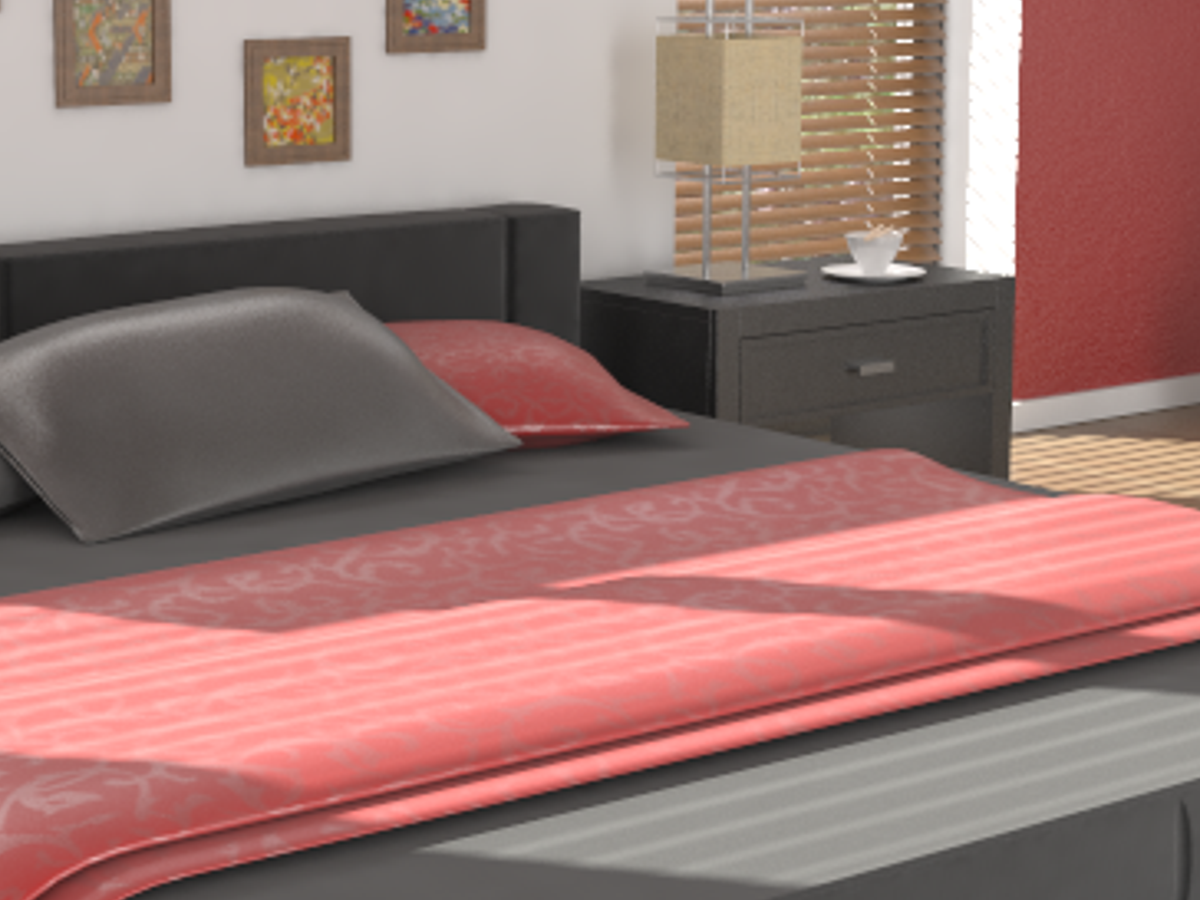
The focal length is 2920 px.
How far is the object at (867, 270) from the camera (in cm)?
507.2
